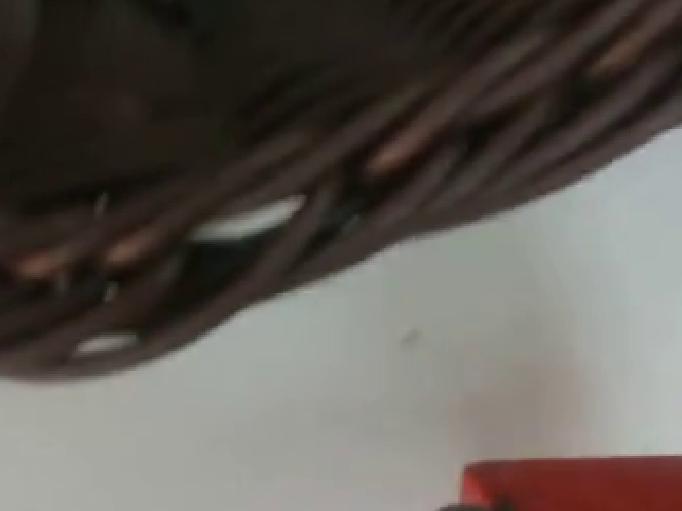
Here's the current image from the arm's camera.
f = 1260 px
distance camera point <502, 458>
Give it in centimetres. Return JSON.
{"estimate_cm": 18.8}

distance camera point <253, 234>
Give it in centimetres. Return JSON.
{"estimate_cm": 11.8}

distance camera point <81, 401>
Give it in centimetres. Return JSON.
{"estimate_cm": 17.6}

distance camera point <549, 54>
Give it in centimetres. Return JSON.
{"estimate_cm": 11.9}

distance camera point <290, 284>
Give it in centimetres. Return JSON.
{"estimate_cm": 12.1}

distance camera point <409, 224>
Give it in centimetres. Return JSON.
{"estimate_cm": 12.3}

